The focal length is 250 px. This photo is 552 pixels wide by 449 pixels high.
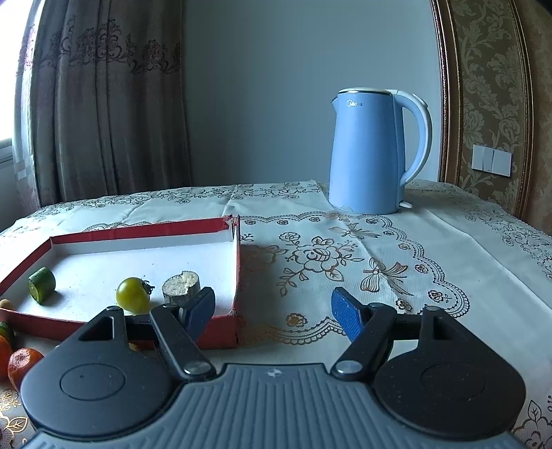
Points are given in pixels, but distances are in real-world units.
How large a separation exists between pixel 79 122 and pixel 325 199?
36.52 inches

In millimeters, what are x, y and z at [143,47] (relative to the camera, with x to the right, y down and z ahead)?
(-655, -918, 931)

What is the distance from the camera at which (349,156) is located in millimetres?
445

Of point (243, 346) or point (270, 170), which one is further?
point (270, 170)

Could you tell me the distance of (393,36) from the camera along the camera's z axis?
0.765 m

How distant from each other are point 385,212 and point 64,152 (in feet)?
3.292

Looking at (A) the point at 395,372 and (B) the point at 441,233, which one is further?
(B) the point at 441,233

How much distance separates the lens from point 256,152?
1.223 meters

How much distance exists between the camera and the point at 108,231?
32.4 cm

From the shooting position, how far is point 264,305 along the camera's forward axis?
0.781 feet

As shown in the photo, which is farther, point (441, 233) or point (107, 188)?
point (107, 188)

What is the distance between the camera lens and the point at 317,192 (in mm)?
573

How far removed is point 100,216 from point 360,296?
1.769 feet

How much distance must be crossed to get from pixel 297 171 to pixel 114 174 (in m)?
0.831

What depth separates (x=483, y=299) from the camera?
0.206 m

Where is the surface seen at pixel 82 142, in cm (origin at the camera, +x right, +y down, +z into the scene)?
(-72.7, -33.3, 74.2)

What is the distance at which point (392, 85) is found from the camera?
0.867 metres

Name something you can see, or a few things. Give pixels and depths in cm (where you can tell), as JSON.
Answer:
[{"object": "blue kettle", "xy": [372, 152], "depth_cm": 42.0}, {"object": "grey-skinned stub", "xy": [180, 284], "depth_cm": 21.4}, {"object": "green tomato", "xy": [132, 295], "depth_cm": 20.9}, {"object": "tangerine", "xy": [23, 363]}]
